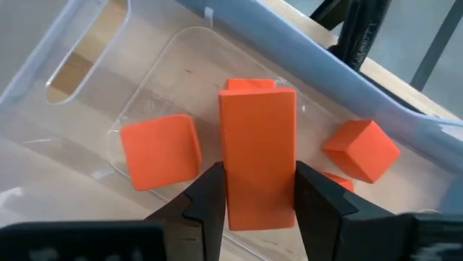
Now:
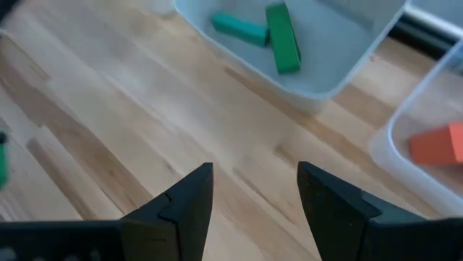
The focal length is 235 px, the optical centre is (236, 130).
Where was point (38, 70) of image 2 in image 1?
out of view
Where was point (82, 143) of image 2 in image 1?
out of view
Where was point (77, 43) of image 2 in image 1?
out of view
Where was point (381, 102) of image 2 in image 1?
[117, 76]
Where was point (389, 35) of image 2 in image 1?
out of view
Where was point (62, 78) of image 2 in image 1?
out of view
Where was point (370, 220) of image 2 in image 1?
on the gripper
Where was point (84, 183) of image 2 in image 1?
out of view
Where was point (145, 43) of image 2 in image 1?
out of view
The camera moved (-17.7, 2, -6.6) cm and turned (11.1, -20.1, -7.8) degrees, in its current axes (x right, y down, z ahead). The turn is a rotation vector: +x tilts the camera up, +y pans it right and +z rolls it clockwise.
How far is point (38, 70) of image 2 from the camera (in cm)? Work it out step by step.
Same point in image 1: out of view, so can't triangulate
Depth ~ 37.6 cm
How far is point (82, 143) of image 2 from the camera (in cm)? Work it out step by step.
Same point in image 1: out of view, so can't triangulate
Depth ~ 32.9 cm
